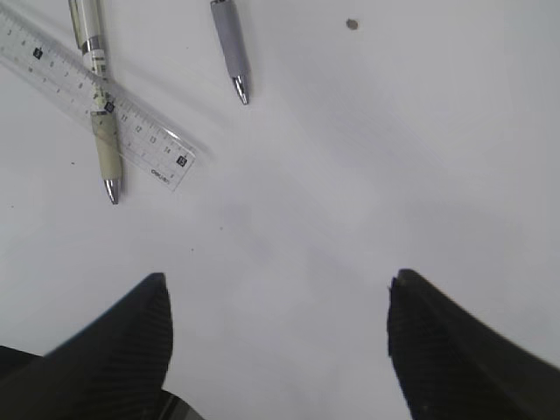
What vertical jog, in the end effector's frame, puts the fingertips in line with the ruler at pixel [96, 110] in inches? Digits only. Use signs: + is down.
-0.6
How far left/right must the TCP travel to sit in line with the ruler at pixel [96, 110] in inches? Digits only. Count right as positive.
-3.9
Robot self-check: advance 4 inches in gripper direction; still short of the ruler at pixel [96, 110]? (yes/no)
yes
